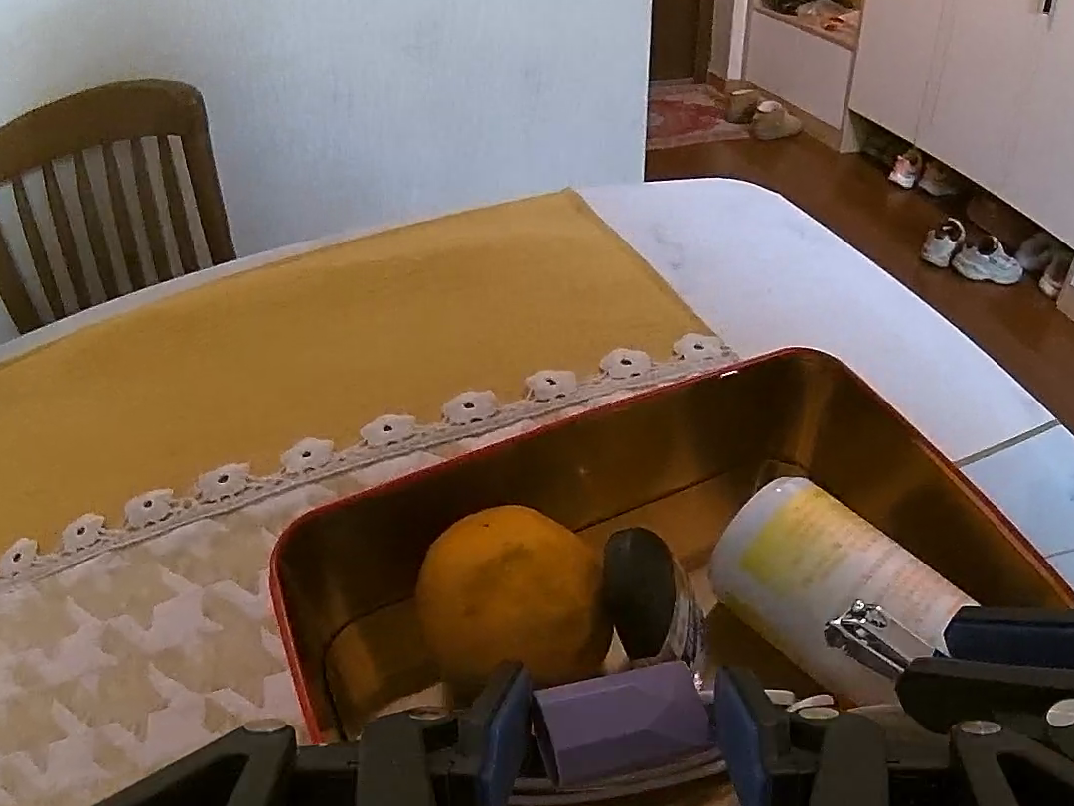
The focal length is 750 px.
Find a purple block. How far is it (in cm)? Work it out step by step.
Position in the image: (599, 728)
Edges: (539, 741), (703, 705)
Size in the image = √((703 - 539)² + (741 - 705)²) = 168 px
Actual size ≈ 3.2 cm
Distance from the camera = focal length · actual size / size in the image = 750 · 3.2 / 168 = 14.3 cm
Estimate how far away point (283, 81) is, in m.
0.83
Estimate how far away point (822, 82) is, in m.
2.25
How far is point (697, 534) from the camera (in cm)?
25.7
